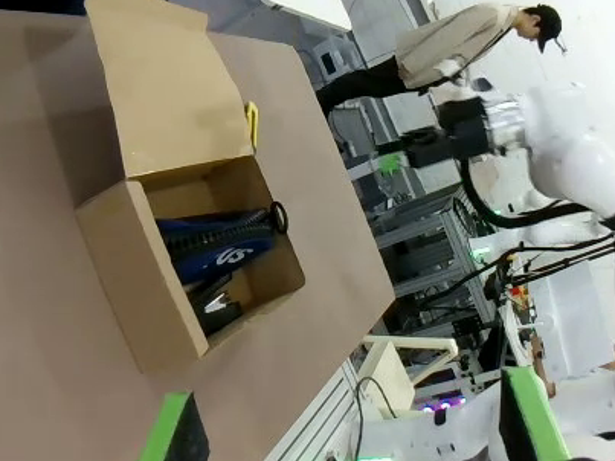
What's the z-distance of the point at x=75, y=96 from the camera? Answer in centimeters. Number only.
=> 57.4
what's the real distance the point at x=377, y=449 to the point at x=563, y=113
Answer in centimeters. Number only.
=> 72.3
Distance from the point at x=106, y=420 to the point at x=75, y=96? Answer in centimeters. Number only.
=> 34.7
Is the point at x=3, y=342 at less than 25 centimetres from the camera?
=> no
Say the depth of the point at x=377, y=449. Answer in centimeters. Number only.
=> 104.4
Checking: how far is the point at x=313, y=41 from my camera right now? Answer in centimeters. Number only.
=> 374.2
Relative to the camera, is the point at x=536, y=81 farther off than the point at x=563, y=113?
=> yes
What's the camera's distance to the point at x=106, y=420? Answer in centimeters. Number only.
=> 48.2
